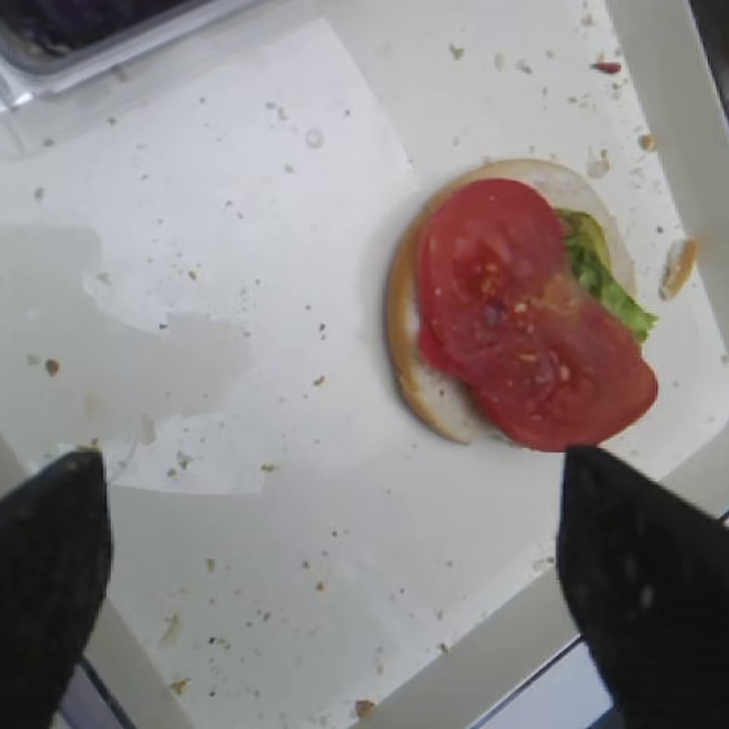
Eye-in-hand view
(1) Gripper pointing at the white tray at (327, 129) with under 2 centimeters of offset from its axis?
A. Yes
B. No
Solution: B
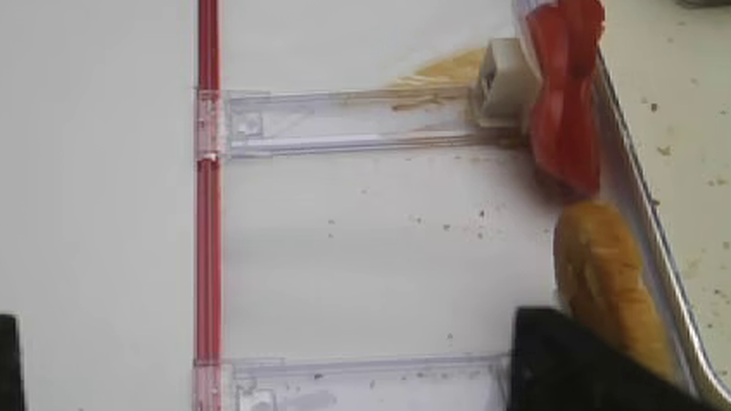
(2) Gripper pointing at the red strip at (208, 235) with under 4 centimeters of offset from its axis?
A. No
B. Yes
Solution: A
